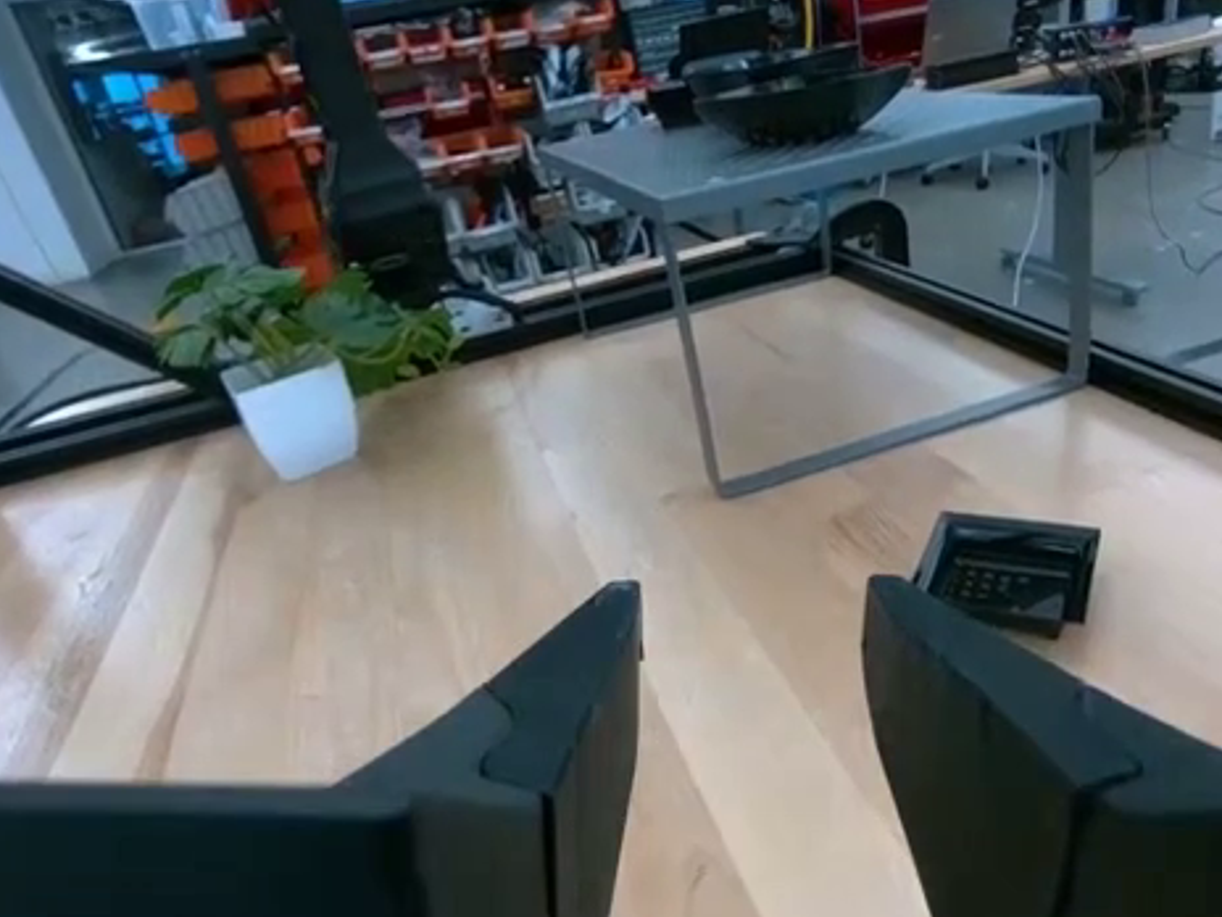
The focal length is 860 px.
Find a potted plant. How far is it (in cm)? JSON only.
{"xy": [304, 346], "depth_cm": 53.7}
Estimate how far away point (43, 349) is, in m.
3.781
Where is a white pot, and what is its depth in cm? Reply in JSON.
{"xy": [298, 407], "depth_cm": 53.1}
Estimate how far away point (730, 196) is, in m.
0.384
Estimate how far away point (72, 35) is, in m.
4.117
